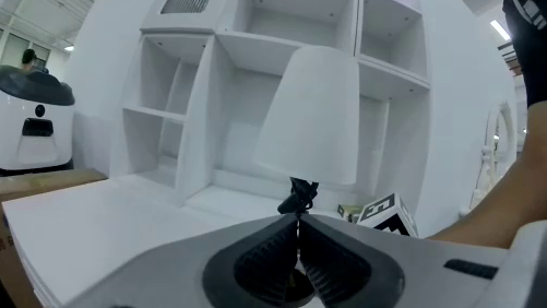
**Question:** How about the lamp shade, does it exceed 190 mm across?
1) No 2) Yes
**Answer:** 1)

**Question:** Along the viewing direction, how far away is the lamp shade?
1) 96 mm 2) 27 mm 3) 51 mm 4) 180 mm
**Answer:** 4)

